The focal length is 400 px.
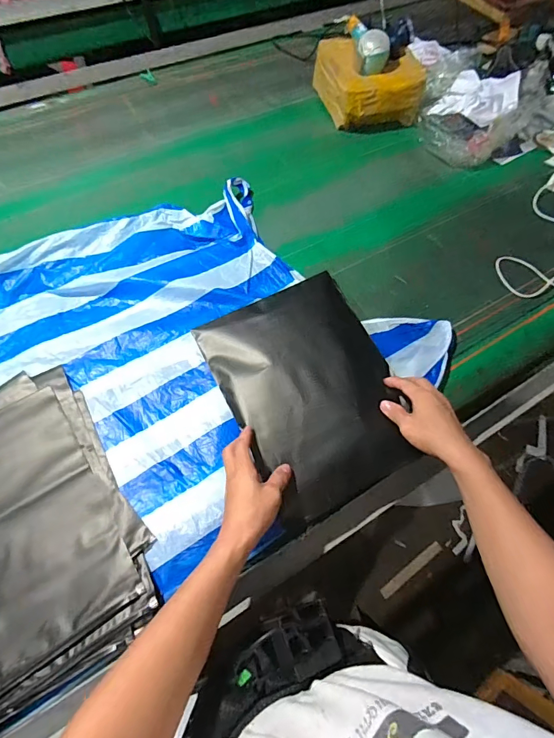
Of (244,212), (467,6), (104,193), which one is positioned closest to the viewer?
(244,212)

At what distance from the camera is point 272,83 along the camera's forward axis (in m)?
1.044

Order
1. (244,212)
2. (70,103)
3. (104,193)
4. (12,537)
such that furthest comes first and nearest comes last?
(70,103) > (104,193) > (244,212) > (12,537)

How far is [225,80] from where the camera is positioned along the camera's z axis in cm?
105.1

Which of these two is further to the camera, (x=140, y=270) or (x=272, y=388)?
(x=140, y=270)

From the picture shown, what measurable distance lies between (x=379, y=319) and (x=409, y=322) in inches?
2.06

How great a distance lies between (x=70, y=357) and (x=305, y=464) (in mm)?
431

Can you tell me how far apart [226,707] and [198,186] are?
3.040 ft

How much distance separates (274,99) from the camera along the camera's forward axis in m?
1.019

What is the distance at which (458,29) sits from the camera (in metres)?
1.252

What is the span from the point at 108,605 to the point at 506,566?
46.4 cm

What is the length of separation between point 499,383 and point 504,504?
0.996ft

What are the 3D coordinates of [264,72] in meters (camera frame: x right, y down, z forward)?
(-0.032, -0.782, 1.062)

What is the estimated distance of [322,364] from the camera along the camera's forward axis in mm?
618

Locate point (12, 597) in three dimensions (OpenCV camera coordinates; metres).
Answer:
(-0.332, 0.288, 0.507)

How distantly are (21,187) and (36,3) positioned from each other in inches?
35.72

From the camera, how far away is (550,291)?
0.772 m

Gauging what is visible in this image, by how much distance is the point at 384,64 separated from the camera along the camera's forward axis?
2.985 feet

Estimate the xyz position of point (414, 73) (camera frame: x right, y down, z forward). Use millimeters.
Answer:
(320, -687, 936)

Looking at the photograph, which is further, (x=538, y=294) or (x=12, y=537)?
(x=538, y=294)

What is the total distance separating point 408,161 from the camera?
93.1 centimetres

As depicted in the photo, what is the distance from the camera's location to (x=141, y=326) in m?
0.709

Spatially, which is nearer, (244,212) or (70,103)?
(244,212)
